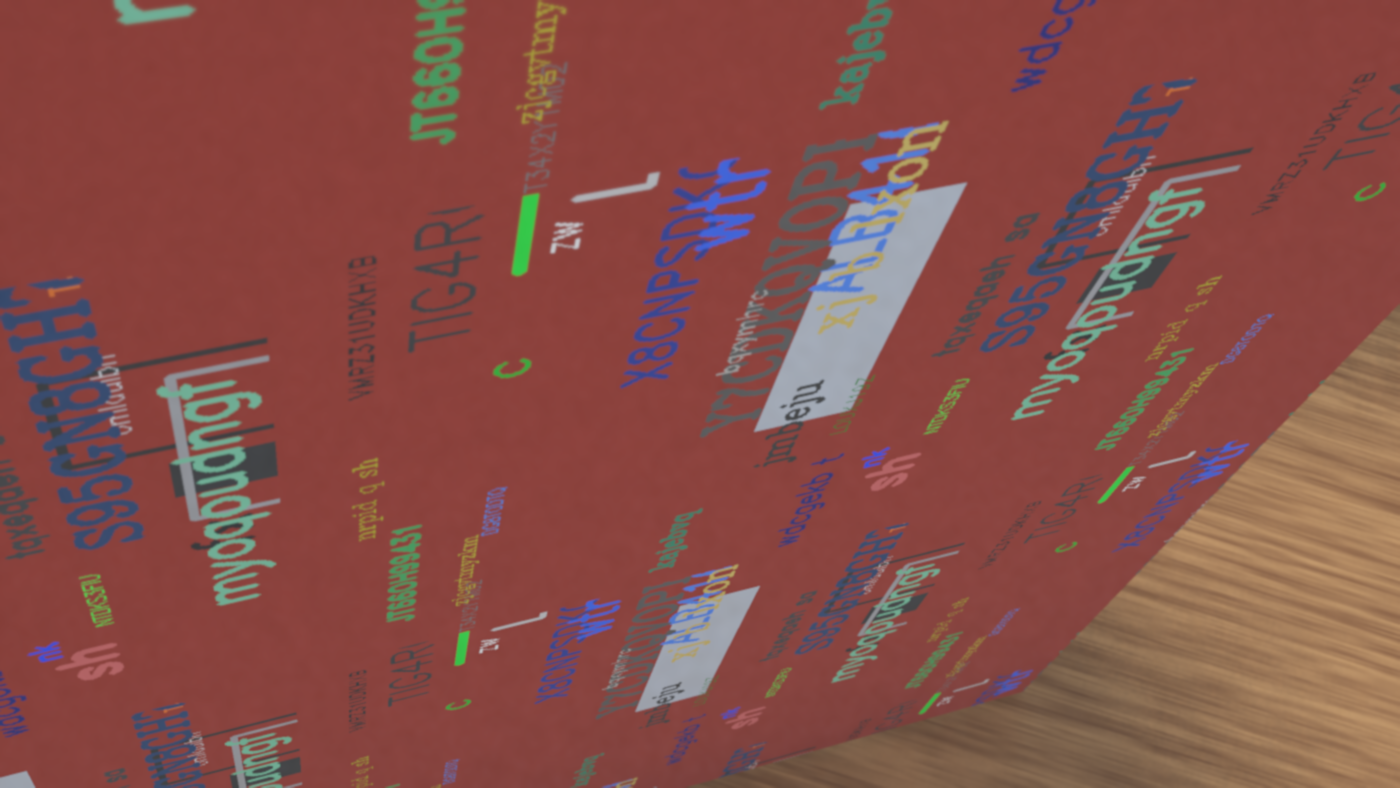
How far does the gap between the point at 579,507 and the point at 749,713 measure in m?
0.114

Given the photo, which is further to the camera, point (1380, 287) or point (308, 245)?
point (1380, 287)

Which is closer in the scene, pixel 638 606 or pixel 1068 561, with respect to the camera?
pixel 638 606

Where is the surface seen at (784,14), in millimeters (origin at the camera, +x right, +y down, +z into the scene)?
(6, -28, 134)

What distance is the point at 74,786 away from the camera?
9.12 inches

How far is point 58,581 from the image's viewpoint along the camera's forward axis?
0.178 metres

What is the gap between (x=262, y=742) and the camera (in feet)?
0.788

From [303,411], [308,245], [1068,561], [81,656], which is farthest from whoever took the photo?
[1068,561]

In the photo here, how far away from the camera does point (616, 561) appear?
0.732 feet

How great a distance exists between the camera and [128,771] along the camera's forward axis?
0.233 m

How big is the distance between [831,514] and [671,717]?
0.075 metres

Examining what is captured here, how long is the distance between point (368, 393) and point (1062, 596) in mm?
172

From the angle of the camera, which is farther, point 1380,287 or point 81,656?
point 1380,287

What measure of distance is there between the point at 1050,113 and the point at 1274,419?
11.4 centimetres

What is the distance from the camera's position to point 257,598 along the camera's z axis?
197 mm

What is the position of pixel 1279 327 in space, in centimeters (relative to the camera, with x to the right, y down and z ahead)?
(7.2, -0.8, 22.6)

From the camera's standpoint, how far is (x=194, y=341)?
0.483ft

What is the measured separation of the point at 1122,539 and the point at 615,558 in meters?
0.101

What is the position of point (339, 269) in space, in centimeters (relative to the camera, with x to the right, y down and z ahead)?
(-2.9, -1.0, 14.5)

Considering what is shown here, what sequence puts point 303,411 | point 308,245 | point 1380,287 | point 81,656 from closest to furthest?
point 308,245 < point 303,411 < point 81,656 < point 1380,287

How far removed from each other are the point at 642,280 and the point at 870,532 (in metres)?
0.091

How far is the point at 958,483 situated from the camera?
0.782 ft

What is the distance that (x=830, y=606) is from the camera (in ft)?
0.881
